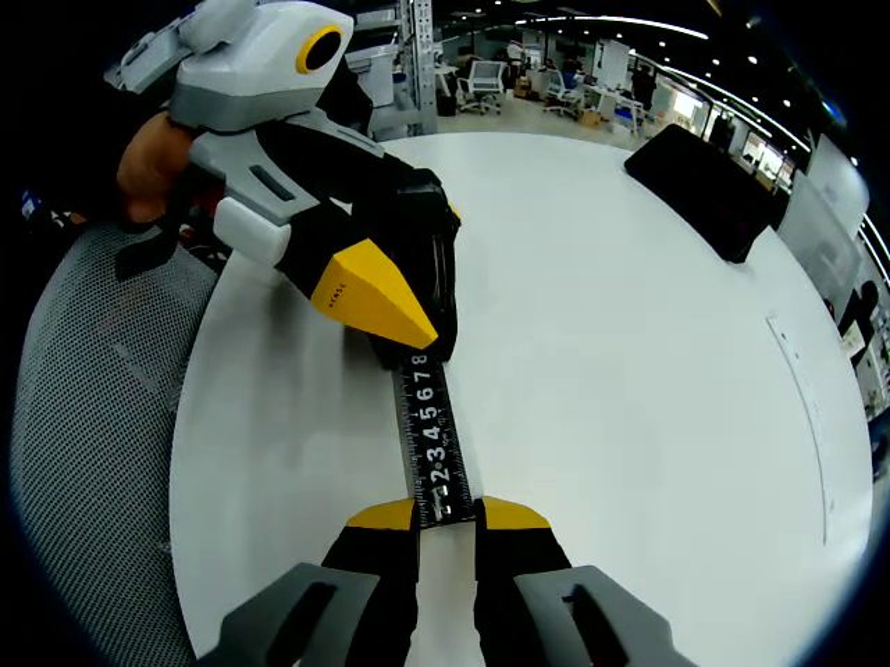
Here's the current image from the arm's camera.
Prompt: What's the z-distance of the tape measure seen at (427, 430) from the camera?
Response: The tape measure seen at (427, 430) sits 12.0 cm from the camera.

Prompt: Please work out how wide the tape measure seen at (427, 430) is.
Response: The real width of the tape measure seen at (427, 430) is roughly 2.3 cm.

